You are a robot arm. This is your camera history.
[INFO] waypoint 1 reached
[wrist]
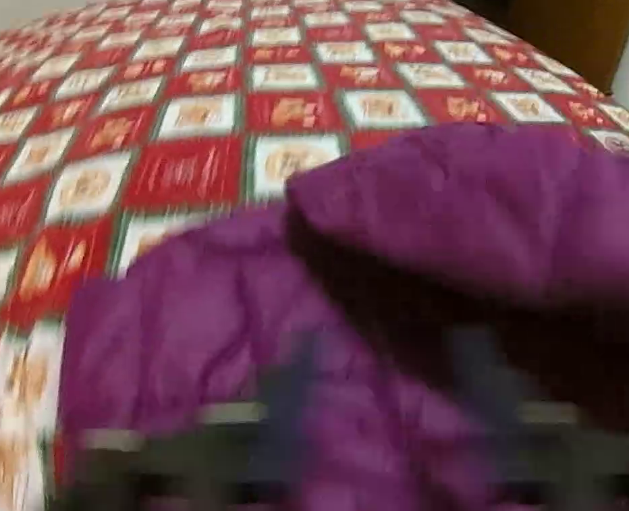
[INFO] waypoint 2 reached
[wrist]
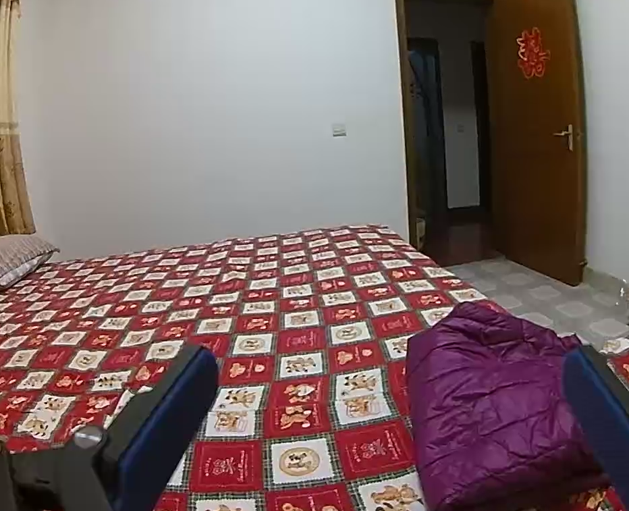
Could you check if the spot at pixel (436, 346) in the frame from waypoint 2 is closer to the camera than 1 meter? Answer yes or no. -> yes
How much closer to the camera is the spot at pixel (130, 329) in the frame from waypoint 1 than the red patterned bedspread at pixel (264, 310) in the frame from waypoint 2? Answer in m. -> 0.813 meters
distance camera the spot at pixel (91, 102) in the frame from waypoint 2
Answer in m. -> 2.352 meters
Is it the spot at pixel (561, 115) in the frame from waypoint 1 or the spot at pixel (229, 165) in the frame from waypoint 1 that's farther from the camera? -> the spot at pixel (561, 115) in the frame from waypoint 1
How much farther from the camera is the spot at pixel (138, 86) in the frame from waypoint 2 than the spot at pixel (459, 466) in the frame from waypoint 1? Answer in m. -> 2.239 meters
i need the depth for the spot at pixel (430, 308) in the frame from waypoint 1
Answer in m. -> 0.220 meters
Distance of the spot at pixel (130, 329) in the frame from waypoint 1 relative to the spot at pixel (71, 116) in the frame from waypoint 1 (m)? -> 0.384 meters
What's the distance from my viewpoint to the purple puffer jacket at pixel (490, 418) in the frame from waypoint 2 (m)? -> 0.421 meters
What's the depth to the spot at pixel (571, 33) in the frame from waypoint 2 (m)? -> 1.945 meters
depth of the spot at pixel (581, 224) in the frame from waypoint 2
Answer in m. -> 2.290 meters
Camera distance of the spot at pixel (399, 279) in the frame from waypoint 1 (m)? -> 0.236 meters
